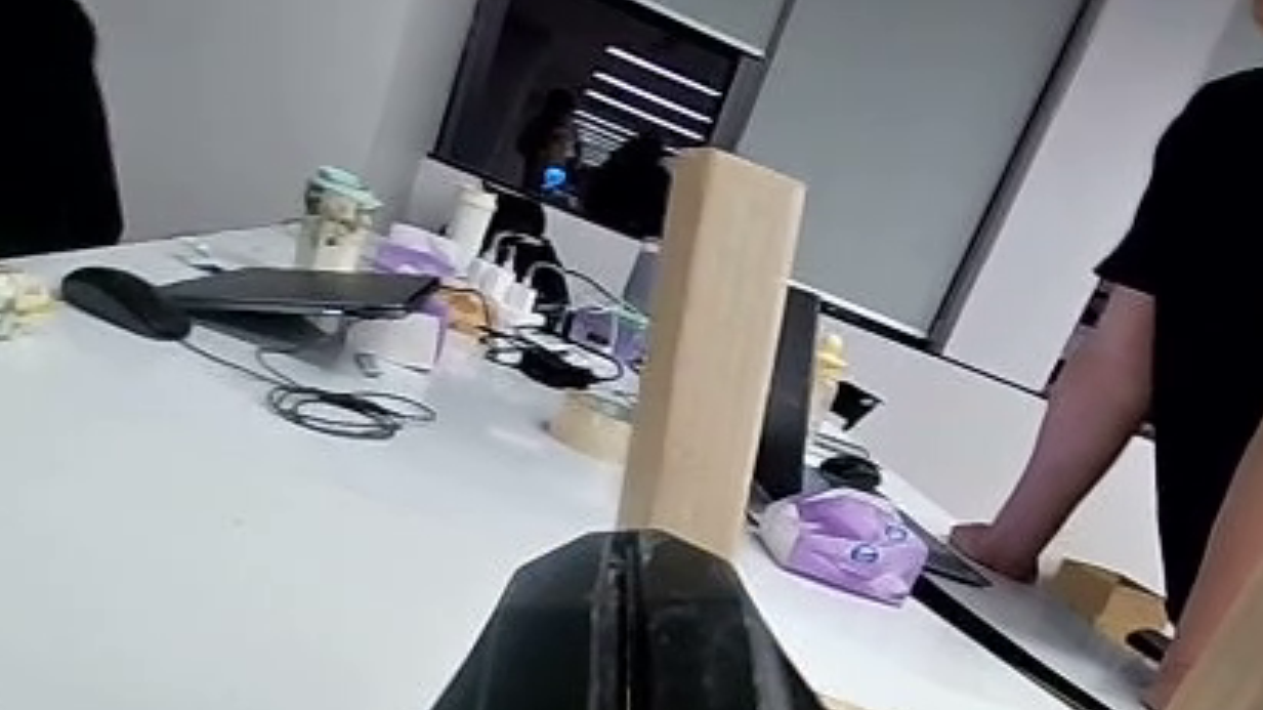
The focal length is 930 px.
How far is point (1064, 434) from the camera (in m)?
1.069
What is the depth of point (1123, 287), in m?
1.045
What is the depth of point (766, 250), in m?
0.160
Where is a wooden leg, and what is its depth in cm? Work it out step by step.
Pixel: (732, 207)
Endpoints: (653, 343), (771, 362)
Size in pixels = √((771 - 653)² + (362 - 343)²) = 120 px
Physical size ≈ 2.1 cm
Depth = focal length · physical size / size in pixels = 930 · 2.1 / 120 = 16.3 cm
